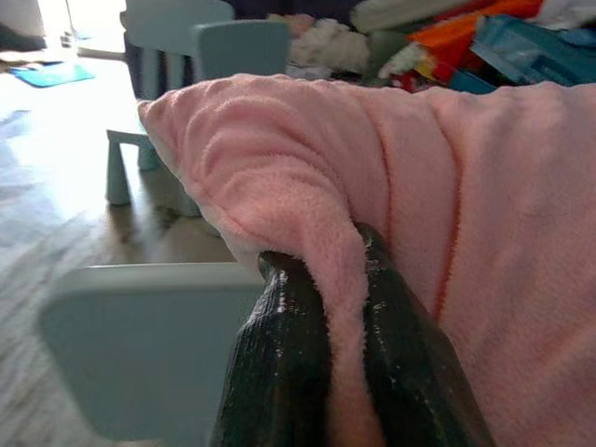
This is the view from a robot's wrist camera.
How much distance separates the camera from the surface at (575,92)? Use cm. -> 13.2 centimetres
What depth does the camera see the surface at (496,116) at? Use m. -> 0.118 metres
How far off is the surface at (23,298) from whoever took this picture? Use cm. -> 91.6 centimetres
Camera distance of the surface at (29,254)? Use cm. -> 101.5 centimetres
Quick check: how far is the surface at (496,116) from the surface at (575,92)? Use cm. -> 4.0 centimetres
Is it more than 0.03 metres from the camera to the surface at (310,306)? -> yes
